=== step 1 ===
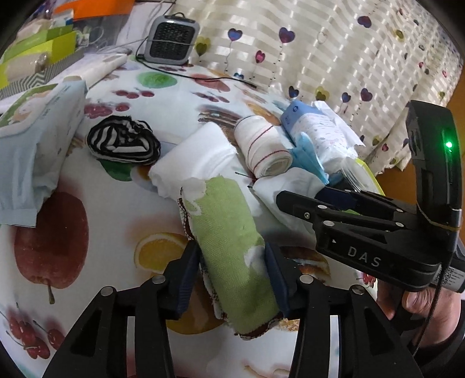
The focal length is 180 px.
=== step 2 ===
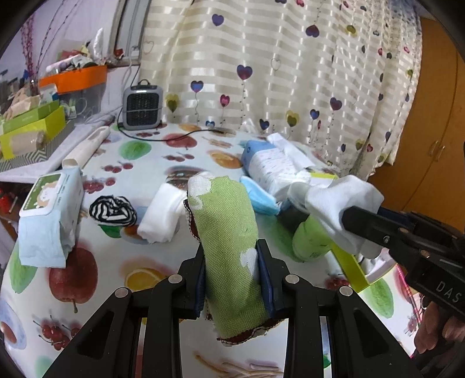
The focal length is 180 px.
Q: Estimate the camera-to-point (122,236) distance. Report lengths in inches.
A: Estimated at 8.0 in.
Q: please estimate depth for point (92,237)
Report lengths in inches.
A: Point (92,237) sits about 7.3 in away.
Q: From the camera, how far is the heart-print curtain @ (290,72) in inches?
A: Somewhere near 22.9 in.
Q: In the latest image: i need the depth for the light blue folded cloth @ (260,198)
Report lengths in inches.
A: Maybe 10.6 in.
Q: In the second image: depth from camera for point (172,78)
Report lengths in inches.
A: It's 21.0 in away.
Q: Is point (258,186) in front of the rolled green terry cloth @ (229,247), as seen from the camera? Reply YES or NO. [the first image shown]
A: NO.
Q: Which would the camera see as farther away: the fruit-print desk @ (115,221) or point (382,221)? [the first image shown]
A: That would be the fruit-print desk @ (115,221).
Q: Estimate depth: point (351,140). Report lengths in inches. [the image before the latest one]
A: Around 9.4 in.
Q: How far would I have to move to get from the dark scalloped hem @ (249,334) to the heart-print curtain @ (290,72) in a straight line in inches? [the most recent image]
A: About 30.6 in, straight-line.
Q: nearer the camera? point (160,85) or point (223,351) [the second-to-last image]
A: Point (223,351), I think.
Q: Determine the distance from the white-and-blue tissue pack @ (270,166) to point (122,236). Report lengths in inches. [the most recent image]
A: It's about 10.3 in.
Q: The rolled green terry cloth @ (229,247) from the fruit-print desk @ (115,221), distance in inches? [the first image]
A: I get 3.4 in.
